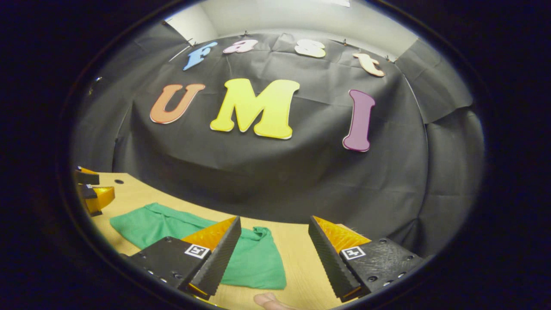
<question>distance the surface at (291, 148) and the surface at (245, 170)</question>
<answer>0.194 meters.</answer>
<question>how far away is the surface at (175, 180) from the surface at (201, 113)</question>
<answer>0.368 meters.</answer>
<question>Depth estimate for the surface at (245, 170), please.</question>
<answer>0.506 meters.</answer>
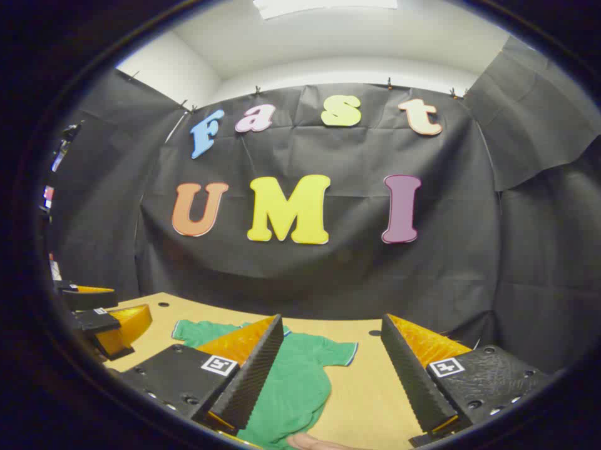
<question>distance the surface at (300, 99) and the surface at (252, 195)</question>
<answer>0.480 meters.</answer>
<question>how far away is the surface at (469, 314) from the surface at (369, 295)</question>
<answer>0.422 meters.</answer>
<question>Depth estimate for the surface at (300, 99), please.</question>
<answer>0.655 meters.</answer>
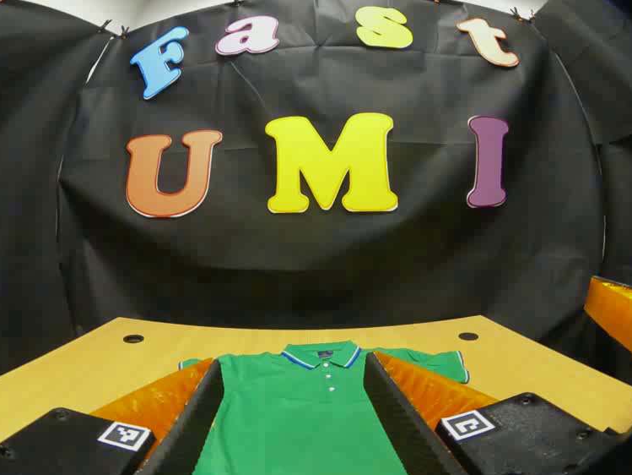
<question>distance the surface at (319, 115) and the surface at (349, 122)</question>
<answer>0.084 meters.</answer>
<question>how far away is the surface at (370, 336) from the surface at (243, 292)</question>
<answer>0.344 meters.</answer>
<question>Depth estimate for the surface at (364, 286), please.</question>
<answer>0.683 meters.</answer>
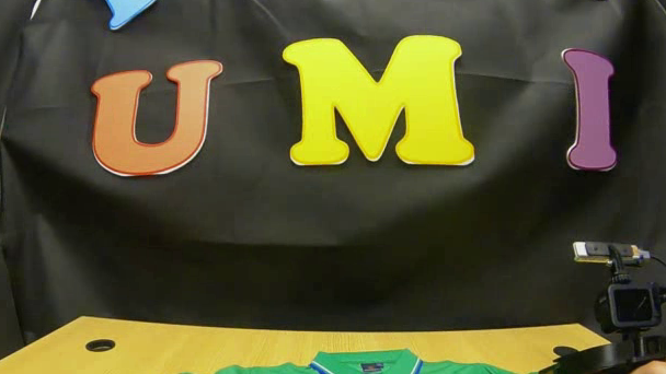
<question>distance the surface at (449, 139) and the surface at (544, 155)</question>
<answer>0.211 meters.</answer>
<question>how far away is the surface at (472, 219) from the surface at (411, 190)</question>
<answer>0.132 meters.</answer>
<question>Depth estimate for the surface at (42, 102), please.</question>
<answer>0.578 meters.</answer>
